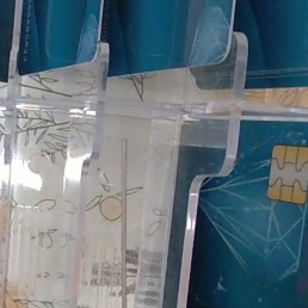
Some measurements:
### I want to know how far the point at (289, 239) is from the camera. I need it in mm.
92 mm

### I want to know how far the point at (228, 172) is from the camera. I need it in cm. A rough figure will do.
10 cm

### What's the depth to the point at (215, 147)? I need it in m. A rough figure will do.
0.10 m

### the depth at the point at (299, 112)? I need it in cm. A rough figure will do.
9 cm

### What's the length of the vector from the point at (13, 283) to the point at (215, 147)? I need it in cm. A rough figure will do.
11 cm

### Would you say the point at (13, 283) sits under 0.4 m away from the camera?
yes

